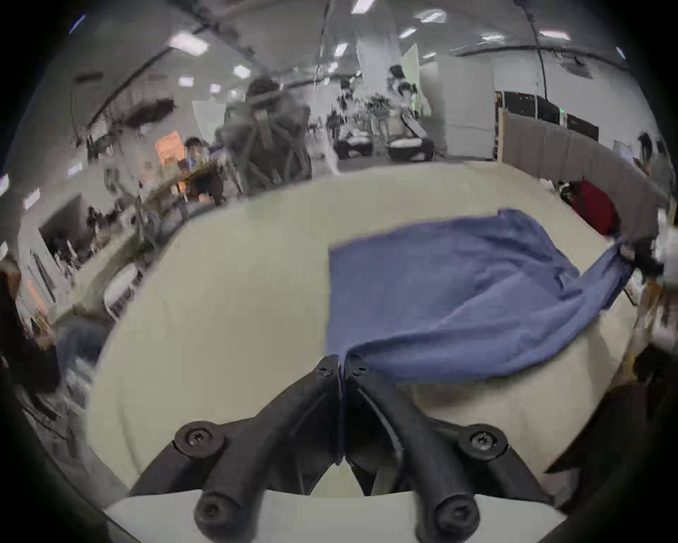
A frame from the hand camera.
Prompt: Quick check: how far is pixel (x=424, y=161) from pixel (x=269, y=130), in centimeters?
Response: 253.1 cm

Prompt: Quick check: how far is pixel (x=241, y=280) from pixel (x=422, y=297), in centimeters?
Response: 38.2 cm

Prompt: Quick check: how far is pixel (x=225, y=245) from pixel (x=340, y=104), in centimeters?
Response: 349.9 cm

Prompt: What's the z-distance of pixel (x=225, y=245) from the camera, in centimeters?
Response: 58.3 cm

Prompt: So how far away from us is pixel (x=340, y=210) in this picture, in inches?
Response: 23.7 in

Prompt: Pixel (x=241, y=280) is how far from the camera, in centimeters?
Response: 42.9 cm

